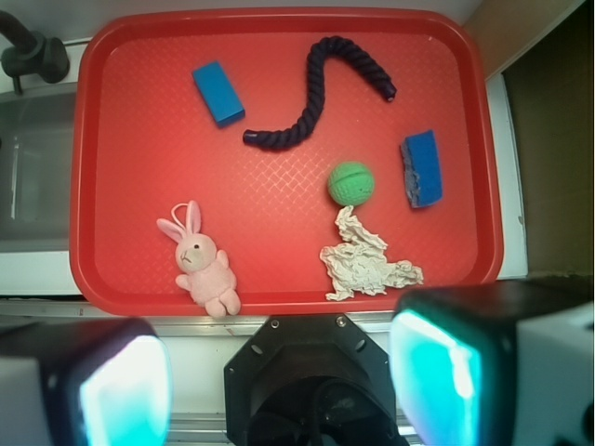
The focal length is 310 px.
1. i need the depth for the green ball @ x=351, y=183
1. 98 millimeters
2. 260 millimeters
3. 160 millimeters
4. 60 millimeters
2. 260 millimeters
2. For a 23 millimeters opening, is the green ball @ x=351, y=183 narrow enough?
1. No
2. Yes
1. No
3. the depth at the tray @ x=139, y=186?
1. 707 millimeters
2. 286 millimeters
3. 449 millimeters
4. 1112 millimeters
2. 286 millimeters
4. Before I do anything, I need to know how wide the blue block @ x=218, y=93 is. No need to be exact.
29 millimeters
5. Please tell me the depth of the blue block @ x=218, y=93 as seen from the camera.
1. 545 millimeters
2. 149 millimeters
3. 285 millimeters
3. 285 millimeters
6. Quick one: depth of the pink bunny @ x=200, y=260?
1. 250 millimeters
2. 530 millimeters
1. 250 millimeters
